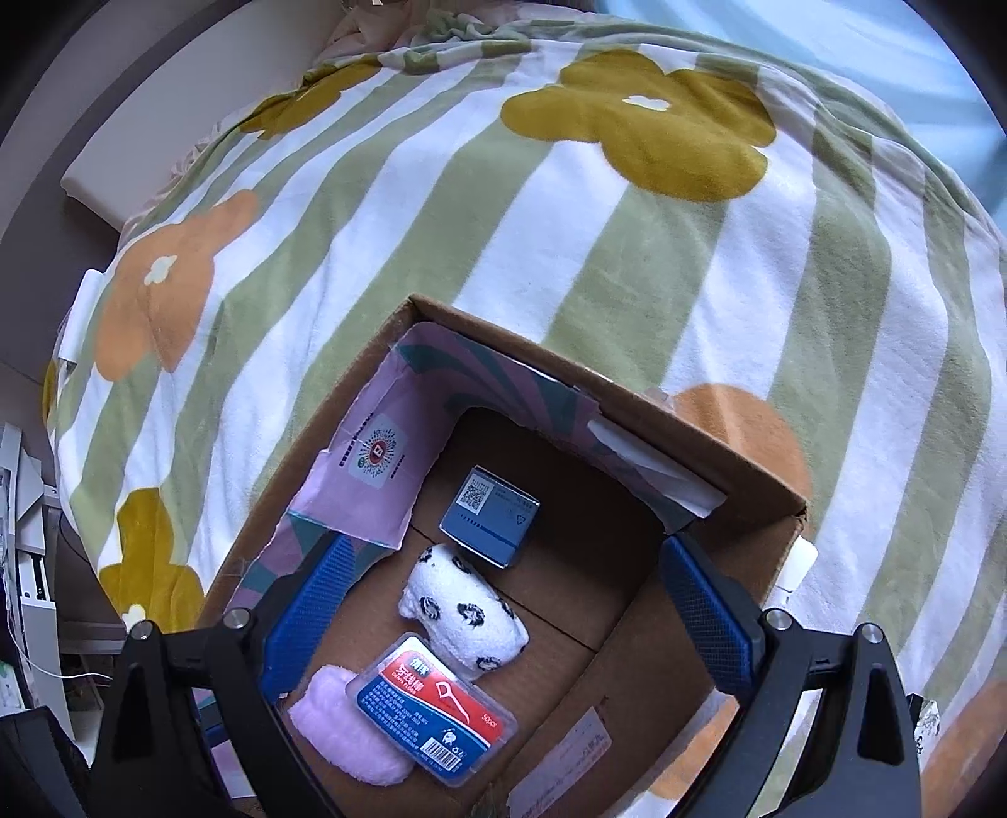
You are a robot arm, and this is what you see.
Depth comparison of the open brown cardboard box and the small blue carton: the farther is the small blue carton.
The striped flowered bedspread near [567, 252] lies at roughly 0.224 m from the camera.
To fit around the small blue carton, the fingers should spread 0.038 m.
